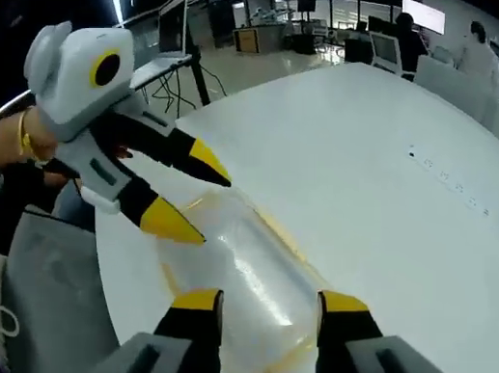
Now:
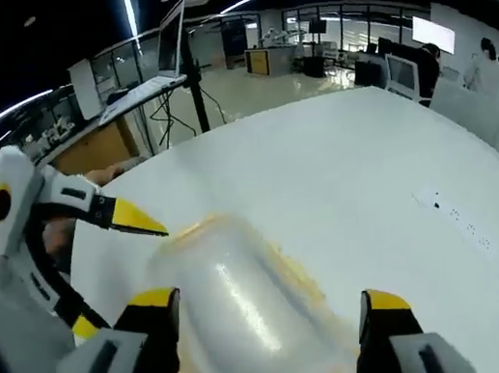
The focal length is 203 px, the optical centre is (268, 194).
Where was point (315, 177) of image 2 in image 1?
[309, 133]
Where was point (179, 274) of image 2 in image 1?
[205, 208]
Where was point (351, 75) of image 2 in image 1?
[341, 52]
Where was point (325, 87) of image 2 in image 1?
[316, 63]
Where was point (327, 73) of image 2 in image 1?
[317, 50]
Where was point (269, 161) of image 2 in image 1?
[271, 123]
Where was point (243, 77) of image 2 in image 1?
[233, 55]
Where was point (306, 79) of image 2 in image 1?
[296, 56]
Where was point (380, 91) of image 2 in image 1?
[367, 66]
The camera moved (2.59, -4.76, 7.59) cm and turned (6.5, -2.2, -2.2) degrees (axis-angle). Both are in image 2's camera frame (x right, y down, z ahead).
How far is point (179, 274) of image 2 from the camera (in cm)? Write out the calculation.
Match in image 1: (205, 208)
Lens distortion: too large to triangulate
Depth ≈ 22.0 cm
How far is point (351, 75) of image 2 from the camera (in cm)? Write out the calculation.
Match in image 1: (341, 52)
Lens distortion: too large to triangulate
Depth ≈ 368.3 cm
